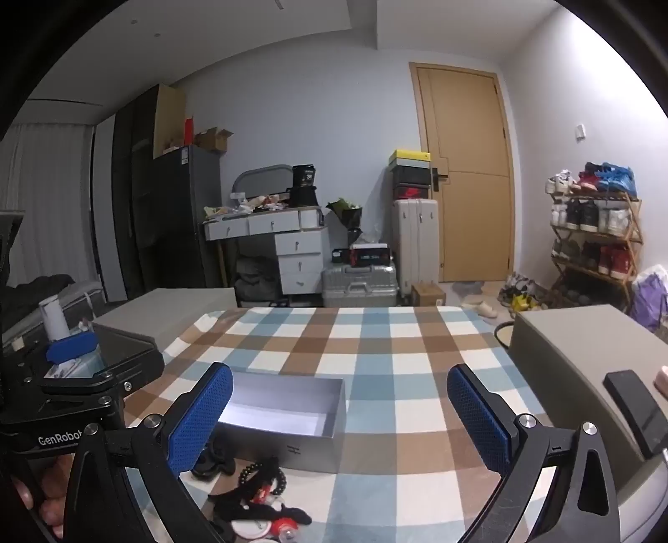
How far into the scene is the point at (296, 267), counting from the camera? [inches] 73.1 in.
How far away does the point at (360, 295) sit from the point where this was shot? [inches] 62.4 in.
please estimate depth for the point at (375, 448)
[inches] 10.0 in.
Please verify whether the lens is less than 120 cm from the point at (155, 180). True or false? False.
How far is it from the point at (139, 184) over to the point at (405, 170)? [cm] 242.7 cm.
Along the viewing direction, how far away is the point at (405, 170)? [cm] 162.9 cm.
